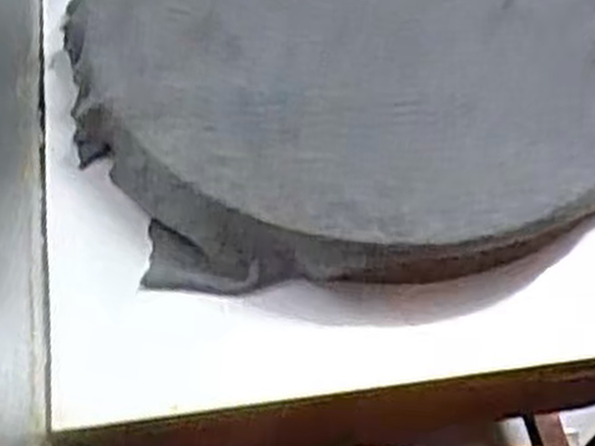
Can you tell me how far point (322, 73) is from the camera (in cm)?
67.0

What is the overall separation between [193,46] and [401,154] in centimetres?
17.2

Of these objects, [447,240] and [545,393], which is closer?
[447,240]

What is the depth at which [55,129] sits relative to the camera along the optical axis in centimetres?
71.2

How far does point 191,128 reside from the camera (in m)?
0.64

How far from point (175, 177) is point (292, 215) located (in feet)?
0.28

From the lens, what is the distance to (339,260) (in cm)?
60.1

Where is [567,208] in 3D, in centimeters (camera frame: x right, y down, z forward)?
(17.6, -1.1, 62.6)

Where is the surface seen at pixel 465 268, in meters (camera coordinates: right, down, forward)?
(0.110, 0.029, 0.635)

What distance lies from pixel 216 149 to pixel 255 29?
0.390 feet

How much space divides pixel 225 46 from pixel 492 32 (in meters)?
0.20

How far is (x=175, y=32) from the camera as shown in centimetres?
68.1

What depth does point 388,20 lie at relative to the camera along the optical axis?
2.303 ft

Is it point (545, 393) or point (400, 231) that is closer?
point (400, 231)

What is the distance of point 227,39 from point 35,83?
0.533 ft

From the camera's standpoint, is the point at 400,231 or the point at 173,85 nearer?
the point at 400,231

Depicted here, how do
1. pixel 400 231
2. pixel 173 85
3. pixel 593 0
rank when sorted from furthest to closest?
pixel 593 0, pixel 173 85, pixel 400 231

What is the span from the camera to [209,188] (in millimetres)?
609

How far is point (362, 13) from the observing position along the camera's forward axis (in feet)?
2.31

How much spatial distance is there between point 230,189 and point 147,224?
7.6cm

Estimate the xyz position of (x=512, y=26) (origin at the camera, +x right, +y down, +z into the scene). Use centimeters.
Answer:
(16.0, -14.7, 70.5)

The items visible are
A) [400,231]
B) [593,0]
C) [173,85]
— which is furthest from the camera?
[593,0]

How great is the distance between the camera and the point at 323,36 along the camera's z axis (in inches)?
27.44
